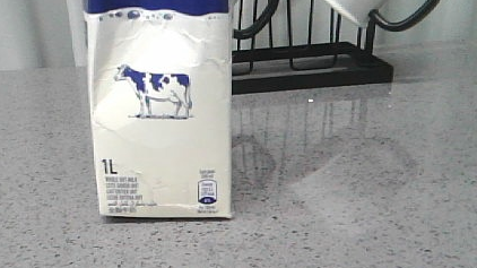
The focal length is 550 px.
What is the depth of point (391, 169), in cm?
35.9
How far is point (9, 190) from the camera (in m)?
0.368
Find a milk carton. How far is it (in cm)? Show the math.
Location: (156, 11)
Endpoints: (89, 87), (230, 87)
Size in the image = 230 - 89 = 141 px
True size ≈ 7.1 cm
Distance from the camera = focal length × true size / size in the image = 550 × 7.1 / 141 = 27.7 cm
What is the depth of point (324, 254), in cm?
27.3
